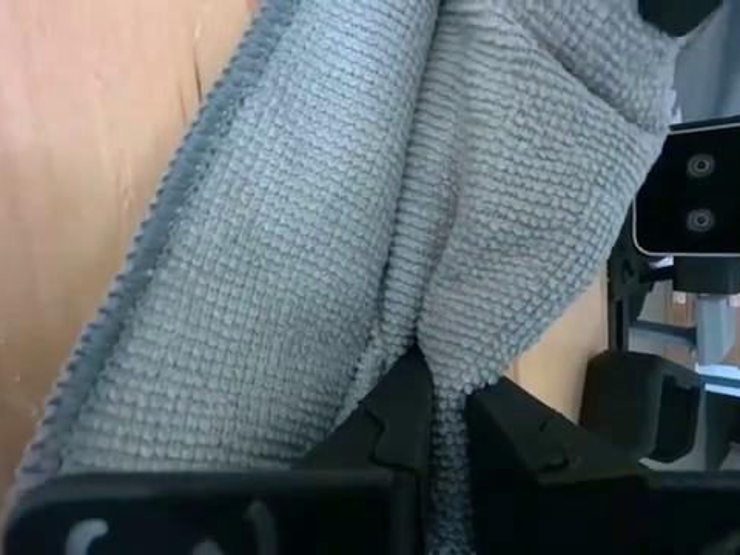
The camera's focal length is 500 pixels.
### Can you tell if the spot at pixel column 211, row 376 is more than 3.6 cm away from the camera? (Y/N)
Y

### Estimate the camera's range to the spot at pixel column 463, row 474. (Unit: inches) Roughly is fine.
It's about 3 in away.

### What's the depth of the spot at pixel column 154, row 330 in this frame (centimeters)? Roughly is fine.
Approximately 8 cm.

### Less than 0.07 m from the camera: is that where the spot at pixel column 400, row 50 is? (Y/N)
N

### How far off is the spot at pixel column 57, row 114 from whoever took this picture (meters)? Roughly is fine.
Close to 0.07 m.

